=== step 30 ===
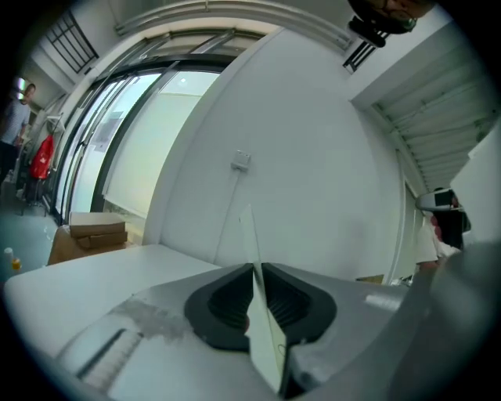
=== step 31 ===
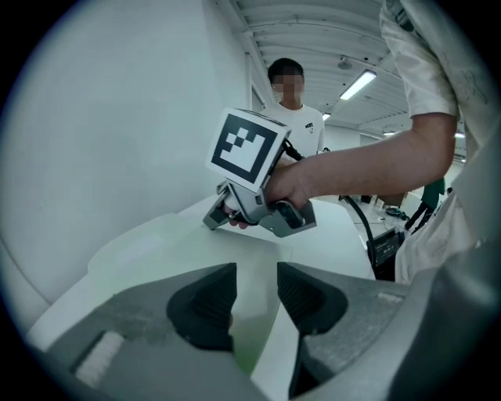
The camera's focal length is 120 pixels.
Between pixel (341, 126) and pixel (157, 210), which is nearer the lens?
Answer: pixel (157, 210)
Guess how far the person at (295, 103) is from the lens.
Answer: approx. 51.3cm
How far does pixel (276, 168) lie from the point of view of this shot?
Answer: approx. 14.4cm
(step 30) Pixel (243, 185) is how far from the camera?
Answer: approx. 57.3cm
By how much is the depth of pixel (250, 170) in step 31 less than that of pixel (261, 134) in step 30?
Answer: 49.5cm
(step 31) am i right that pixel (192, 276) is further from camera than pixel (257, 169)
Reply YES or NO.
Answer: NO
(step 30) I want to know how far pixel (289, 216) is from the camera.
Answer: approx. 59.8cm
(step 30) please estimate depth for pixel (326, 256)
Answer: approx. 62.2cm
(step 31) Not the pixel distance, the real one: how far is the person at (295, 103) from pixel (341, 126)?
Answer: approx. 432.7cm
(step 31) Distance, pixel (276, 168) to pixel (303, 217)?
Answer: approx. 7.3cm
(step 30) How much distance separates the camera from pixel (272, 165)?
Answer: approx. 60.3cm
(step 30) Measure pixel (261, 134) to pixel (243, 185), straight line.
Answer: approx. 31.8cm
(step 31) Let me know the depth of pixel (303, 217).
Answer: approx. 14.9cm
